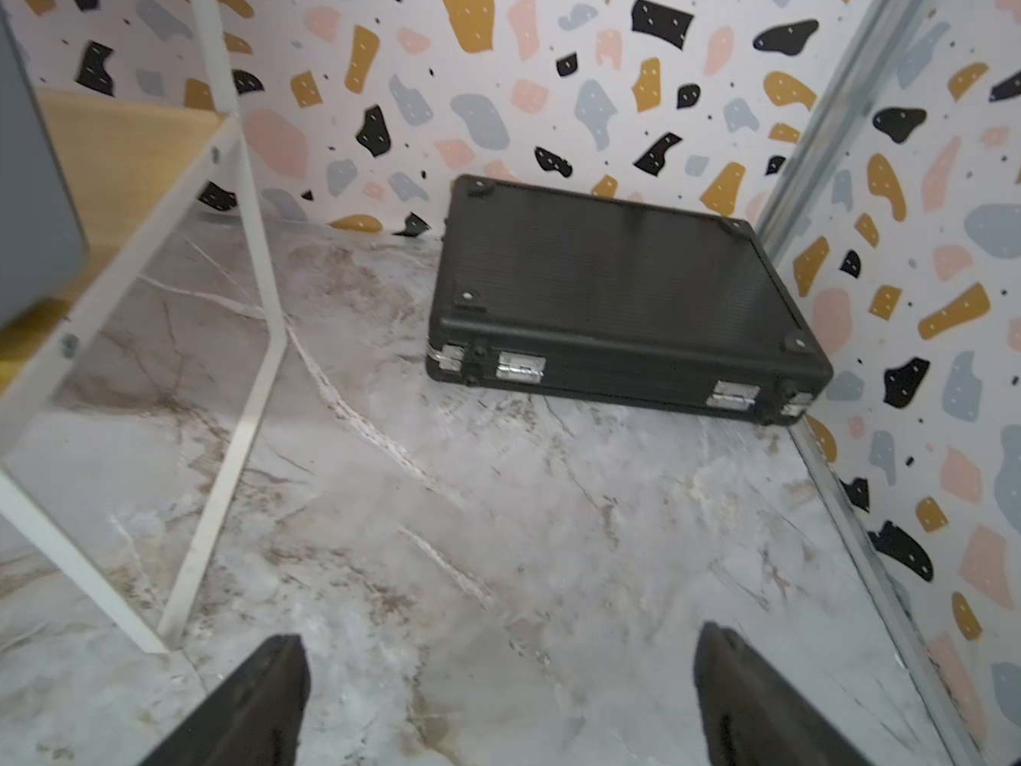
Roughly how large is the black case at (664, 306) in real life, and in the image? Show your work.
Physical size ~ 28.7 cm
Opposite edges: (438, 275), (807, 326)
Size in pixels = sqrt((807 - 438)**2 + (326 - 275)**2) = 373 px
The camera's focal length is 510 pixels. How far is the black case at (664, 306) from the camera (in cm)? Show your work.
Distance = focal length * physical size / size in pixels = 510 * 28.7 / 373 = 39.2 cm
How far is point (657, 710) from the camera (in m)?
0.260
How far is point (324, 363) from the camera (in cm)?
38.3
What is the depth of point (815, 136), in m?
0.461
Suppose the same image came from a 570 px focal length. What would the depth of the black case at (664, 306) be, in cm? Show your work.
Distance = focal length * physical size / size in pixels = 570 * 28.7 / 373 = 43.9 cm
